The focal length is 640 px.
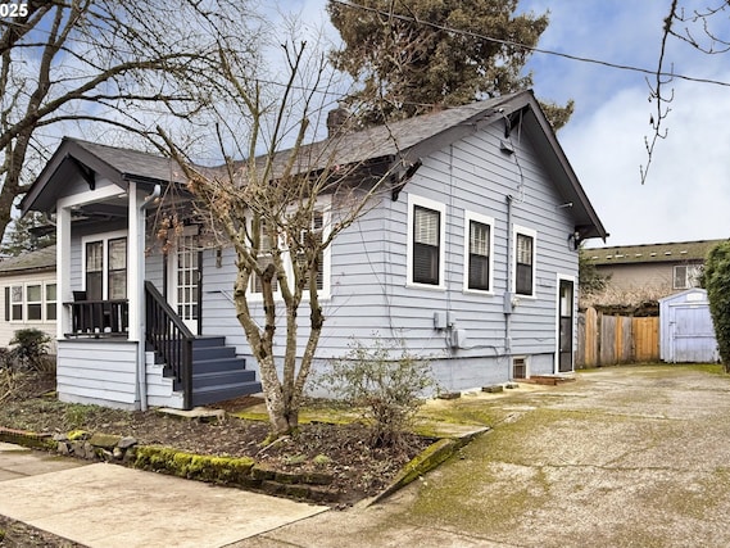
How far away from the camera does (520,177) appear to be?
41.3ft

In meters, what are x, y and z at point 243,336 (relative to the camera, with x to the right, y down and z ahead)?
(-2.01, 1.04, 10.67)

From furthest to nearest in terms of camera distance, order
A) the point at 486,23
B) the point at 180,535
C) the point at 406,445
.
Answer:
1. the point at 486,23
2. the point at 406,445
3. the point at 180,535

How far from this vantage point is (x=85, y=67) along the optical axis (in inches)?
434

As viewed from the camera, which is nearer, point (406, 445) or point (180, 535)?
point (180, 535)

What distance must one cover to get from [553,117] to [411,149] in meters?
16.4

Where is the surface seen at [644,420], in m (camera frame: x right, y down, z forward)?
(3.36, 1.75, 7.64)

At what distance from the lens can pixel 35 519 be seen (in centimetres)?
522

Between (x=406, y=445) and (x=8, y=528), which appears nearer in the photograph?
(x=8, y=528)

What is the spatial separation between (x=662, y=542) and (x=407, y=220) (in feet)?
19.8

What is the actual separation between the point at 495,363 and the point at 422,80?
1248 centimetres

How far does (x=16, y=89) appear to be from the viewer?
1213 cm

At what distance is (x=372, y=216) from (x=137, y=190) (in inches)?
136

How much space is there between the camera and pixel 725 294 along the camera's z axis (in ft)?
42.9

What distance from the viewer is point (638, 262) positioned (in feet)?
106

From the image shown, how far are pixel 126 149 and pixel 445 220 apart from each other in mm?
5667

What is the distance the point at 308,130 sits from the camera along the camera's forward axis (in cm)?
751

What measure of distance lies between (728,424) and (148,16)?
9589 millimetres

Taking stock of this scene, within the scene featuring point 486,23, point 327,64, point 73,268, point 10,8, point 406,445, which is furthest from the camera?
point 486,23

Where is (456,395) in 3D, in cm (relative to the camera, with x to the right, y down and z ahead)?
(139, 185, 975)

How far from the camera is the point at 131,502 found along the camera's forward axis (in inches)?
223

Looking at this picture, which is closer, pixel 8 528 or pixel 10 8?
pixel 8 528

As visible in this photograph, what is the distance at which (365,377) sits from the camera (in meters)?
7.12
